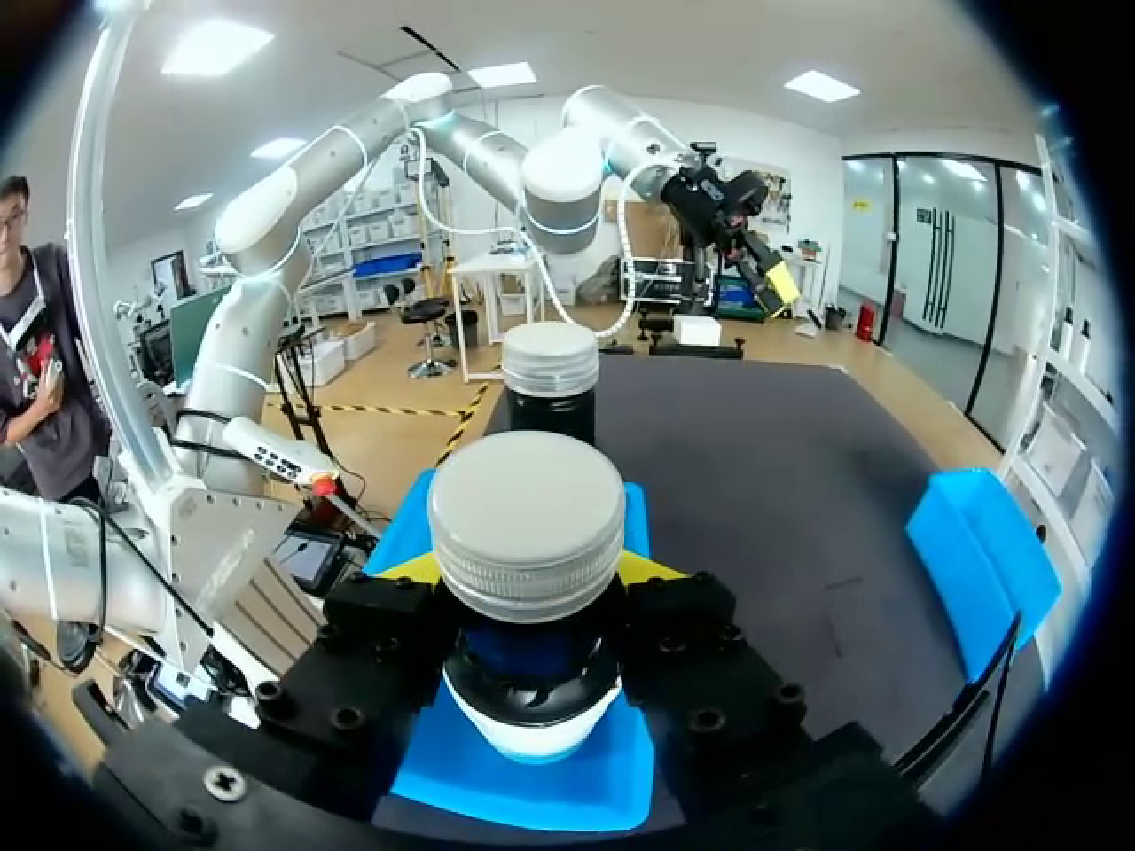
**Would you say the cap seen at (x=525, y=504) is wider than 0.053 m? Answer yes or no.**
no

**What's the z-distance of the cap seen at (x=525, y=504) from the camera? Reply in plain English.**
Seen from the camera, the cap seen at (x=525, y=504) lies at a depth of 74 mm.

